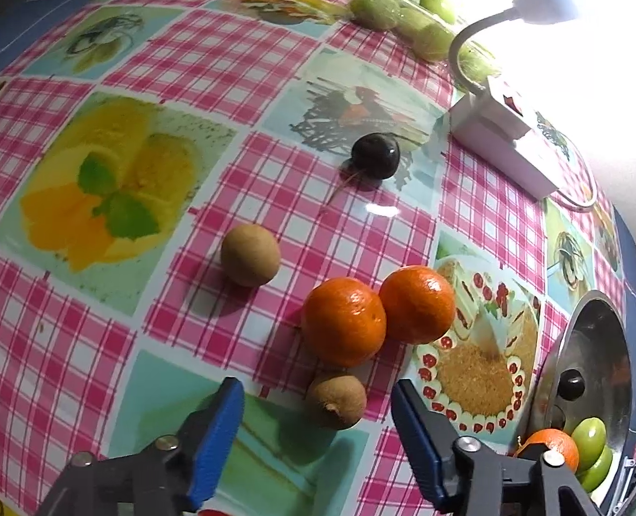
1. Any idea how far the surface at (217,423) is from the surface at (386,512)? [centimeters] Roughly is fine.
around 11 centimeters
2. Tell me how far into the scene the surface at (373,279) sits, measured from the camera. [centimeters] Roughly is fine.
around 15 centimeters
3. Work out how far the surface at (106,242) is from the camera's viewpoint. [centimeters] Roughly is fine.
around 12 centimeters
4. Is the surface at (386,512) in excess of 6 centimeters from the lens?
yes
